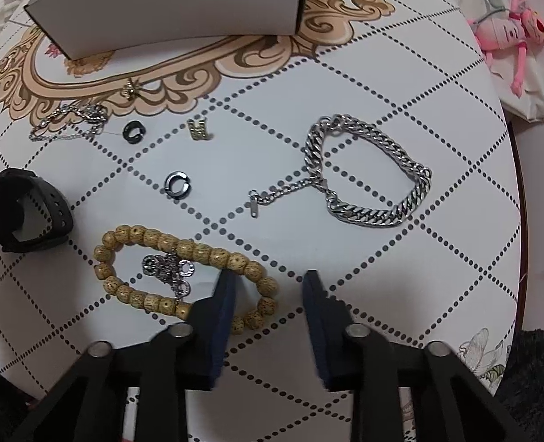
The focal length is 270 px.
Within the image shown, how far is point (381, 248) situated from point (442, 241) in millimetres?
40

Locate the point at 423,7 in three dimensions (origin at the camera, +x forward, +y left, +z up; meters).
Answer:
(0.154, -0.132, 0.181)

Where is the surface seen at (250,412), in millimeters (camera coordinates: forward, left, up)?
(118, 11, -101)

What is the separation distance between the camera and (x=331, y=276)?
0.419 ft

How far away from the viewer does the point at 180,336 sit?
75mm

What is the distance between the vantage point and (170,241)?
0.126 meters

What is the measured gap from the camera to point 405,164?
0.133 m

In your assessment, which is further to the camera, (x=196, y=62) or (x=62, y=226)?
(x=196, y=62)

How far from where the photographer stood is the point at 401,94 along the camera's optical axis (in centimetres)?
14.1

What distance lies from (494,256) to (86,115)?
0.899 feet

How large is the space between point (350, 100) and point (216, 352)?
13.9cm

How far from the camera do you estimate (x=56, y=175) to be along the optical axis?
131mm

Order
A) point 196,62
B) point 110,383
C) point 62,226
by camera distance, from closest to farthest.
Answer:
point 110,383
point 62,226
point 196,62

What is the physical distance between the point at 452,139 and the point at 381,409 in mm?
156

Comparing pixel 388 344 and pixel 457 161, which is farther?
pixel 457 161

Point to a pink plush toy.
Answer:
(510, 31)

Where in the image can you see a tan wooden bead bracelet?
(164,244)

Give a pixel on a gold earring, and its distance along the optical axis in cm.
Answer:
[199,128], 13.4 cm

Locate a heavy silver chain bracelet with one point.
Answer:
(368,173)

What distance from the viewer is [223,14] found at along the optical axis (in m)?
0.126

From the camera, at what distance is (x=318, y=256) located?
12.9 centimetres
